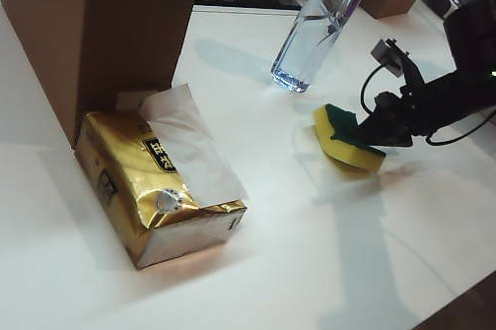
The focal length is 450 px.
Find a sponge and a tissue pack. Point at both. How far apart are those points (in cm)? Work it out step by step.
Sponge: pixel (334, 124), depth ≈ 58.1 cm
Tissue pack: pixel (162, 225), depth ≈ 35.2 cm
Offset across the image ≈ 22.4 cm
Depth offset = 58.1 - 35.2 = 22.9 cm
Straight-line distance = sqrt(offset across the image^2 + depth offset^2) = sqrt(22.4^2 + 22.9^2) = 32.0 cm
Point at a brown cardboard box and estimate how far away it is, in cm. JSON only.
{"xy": [94, 47], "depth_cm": 35.4}
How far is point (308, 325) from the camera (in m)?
0.421
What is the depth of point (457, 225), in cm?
61.7
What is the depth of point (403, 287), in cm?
50.2
